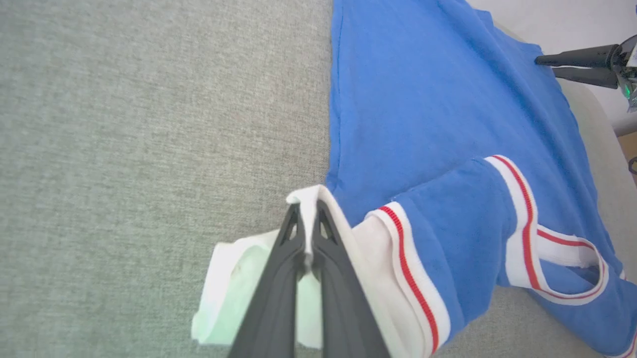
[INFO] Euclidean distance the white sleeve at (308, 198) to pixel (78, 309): 0.100 meters
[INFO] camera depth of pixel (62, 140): 0.098 meters
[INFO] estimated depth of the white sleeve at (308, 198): 0.096 meters
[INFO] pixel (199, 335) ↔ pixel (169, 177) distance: 0.070 meters
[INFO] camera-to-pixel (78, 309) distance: 0.090 meters
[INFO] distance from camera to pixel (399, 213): 0.122 meters
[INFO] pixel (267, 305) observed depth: 0.061 meters
